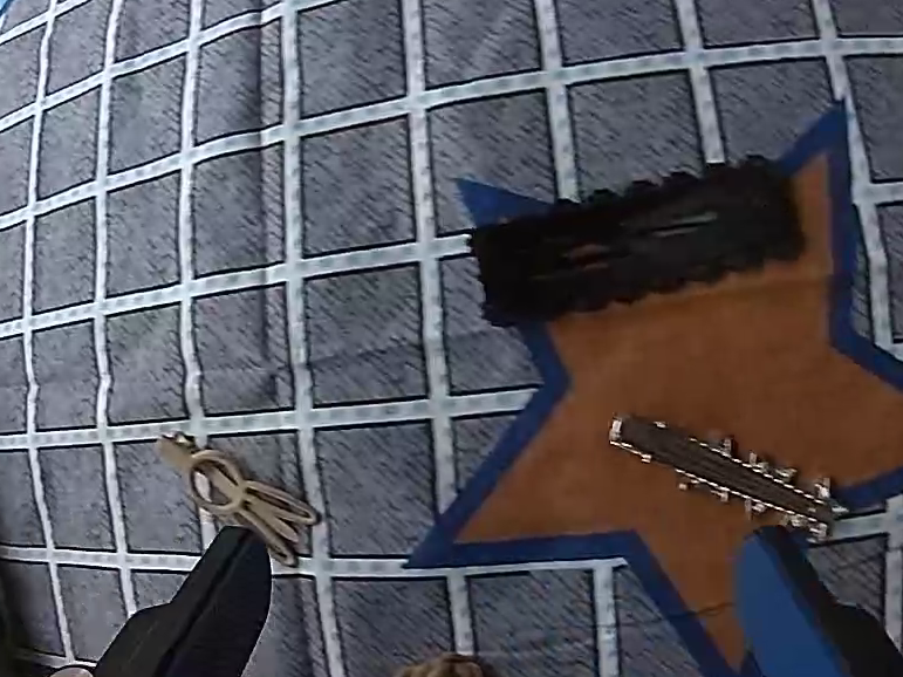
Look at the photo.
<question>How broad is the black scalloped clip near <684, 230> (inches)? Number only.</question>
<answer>1.1</answer>
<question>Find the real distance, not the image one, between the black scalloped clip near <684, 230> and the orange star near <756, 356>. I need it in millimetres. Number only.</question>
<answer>37</answer>
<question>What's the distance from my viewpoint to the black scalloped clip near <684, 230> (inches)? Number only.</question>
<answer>7.0</answer>
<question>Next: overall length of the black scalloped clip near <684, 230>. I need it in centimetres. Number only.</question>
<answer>8.4</answer>
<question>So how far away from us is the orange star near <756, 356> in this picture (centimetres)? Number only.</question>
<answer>17.5</answer>
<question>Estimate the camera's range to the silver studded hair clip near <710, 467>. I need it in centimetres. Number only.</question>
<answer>17.4</answer>
